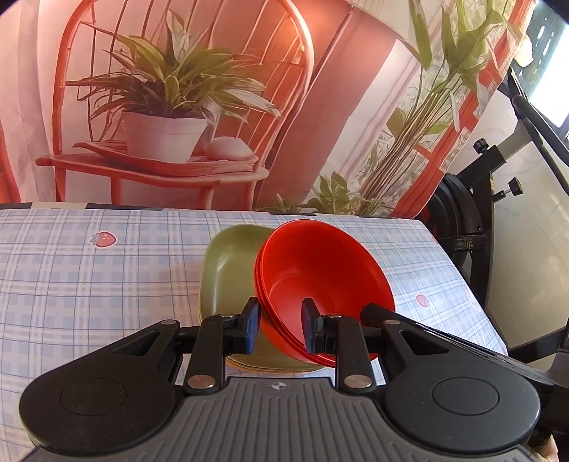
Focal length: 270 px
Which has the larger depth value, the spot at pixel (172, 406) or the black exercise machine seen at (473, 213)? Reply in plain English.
Looking at the spot at pixel (172, 406) and the black exercise machine seen at (473, 213), the one further back is the black exercise machine seen at (473, 213).
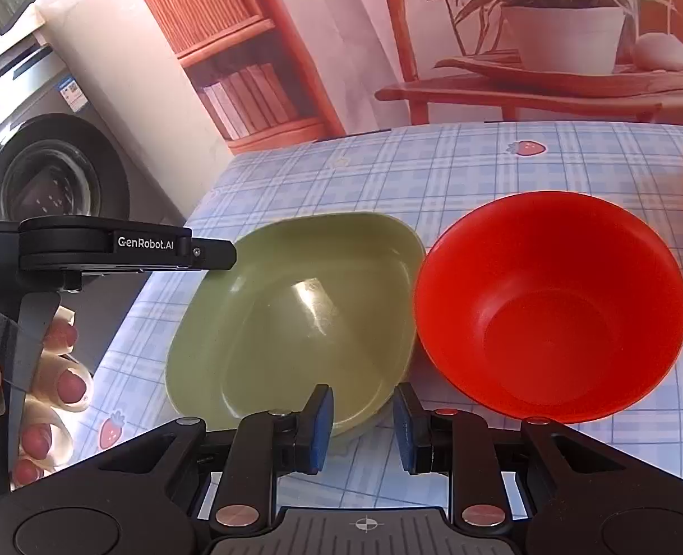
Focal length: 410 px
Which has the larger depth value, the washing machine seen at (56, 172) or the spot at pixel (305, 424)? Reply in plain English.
Looking at the washing machine seen at (56, 172) and the spot at pixel (305, 424), the one further back is the washing machine seen at (56, 172).
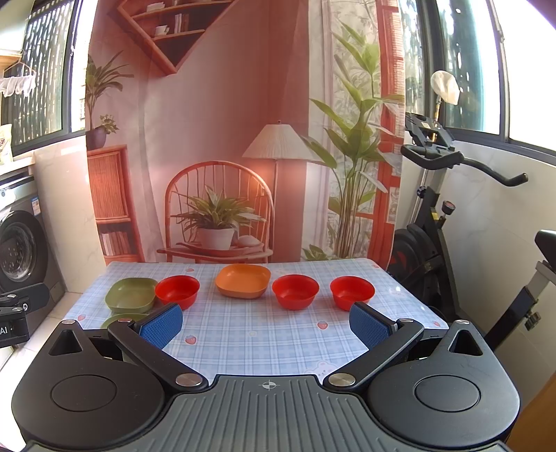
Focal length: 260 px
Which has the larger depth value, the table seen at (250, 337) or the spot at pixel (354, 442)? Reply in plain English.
Looking at the table seen at (250, 337) and the spot at pixel (354, 442), the one further back is the table seen at (250, 337).
